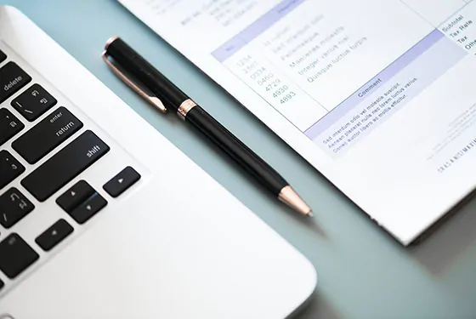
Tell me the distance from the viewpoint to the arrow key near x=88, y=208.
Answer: 0.431 m.
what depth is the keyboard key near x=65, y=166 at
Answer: 0.439 m.
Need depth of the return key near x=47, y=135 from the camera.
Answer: 0.443 m.
